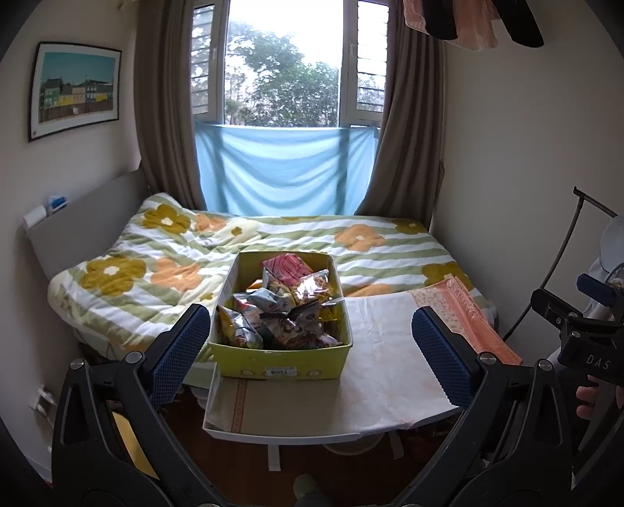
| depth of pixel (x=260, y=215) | 65.5 inches |
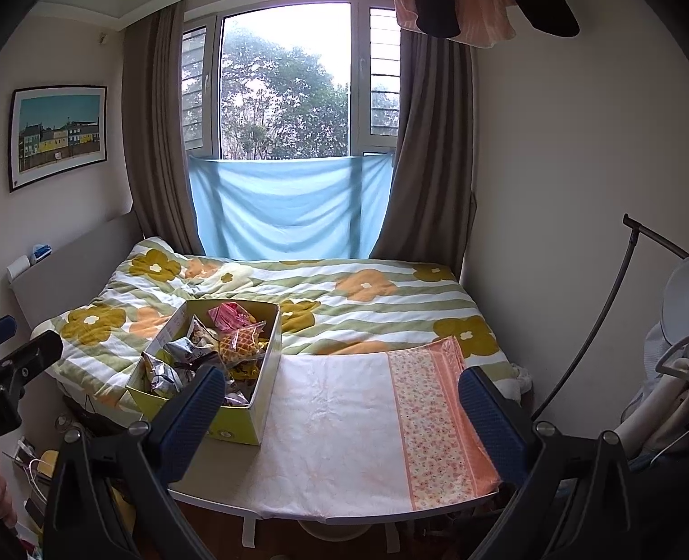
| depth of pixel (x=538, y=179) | 30.9 inches |
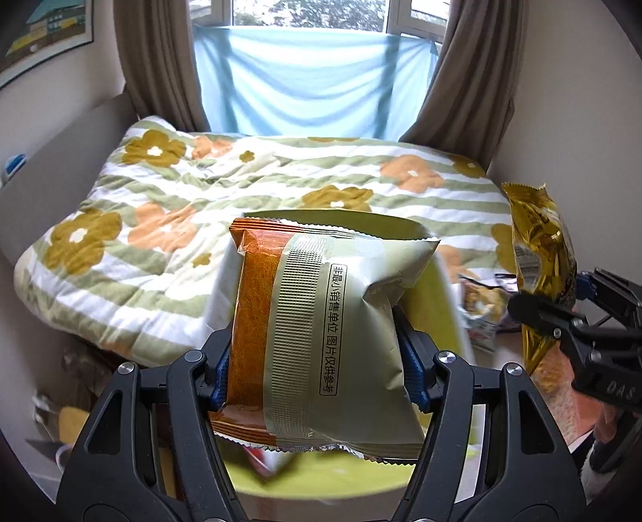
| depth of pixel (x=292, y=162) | 38.2 inches |
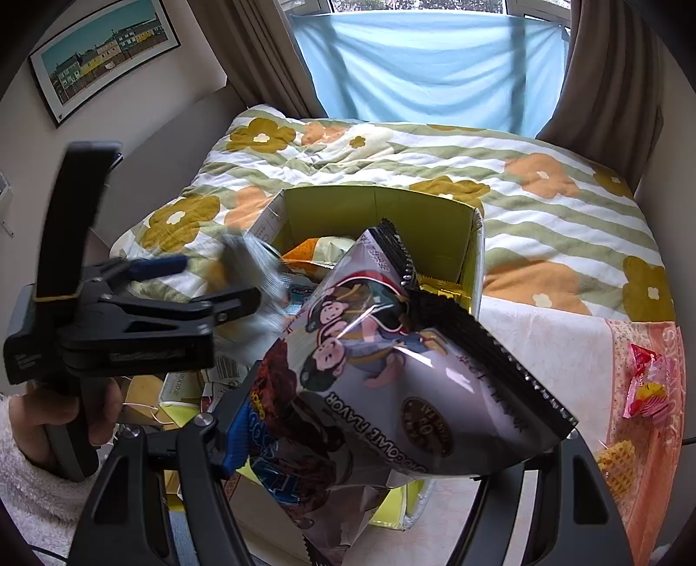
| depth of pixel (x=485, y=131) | 30.1 inches |
